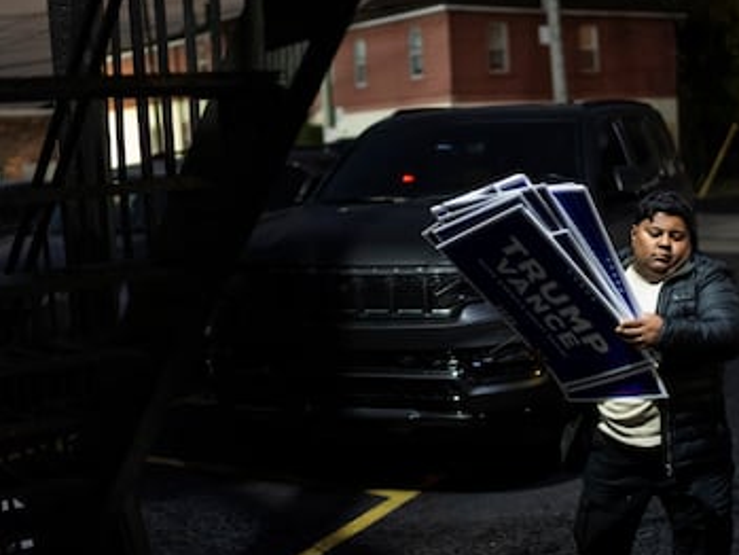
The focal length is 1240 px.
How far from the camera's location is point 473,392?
5915 mm

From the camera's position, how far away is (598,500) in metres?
4.20

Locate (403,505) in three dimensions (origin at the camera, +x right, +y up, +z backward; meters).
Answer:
(0.17, -1.11, -6.11)

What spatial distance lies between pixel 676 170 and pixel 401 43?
32.2 meters

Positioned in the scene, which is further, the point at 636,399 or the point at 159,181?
the point at 636,399

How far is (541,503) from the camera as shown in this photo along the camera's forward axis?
599 cm

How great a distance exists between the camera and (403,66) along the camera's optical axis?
4031 centimetres

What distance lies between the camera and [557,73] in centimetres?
2466

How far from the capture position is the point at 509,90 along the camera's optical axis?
39514 millimetres

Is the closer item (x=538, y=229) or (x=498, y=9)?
(x=538, y=229)

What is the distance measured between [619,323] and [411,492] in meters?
2.82

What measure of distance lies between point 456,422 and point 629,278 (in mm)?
1967

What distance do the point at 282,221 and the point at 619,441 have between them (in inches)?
136

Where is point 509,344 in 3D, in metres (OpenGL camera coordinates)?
(0.68, -0.32, -6.01)

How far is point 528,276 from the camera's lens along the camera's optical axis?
11.9 feet

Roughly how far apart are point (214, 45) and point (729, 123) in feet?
136

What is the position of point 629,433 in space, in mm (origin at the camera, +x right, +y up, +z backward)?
(859, -513, -4069)

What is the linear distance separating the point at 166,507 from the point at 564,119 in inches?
130

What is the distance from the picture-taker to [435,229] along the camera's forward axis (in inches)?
143

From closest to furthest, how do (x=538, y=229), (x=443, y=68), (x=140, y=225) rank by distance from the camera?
(x=538, y=229)
(x=140, y=225)
(x=443, y=68)

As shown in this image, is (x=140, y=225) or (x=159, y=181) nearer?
(x=159, y=181)

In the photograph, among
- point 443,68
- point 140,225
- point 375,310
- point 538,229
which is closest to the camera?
point 538,229

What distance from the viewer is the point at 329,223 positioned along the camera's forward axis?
6.79m
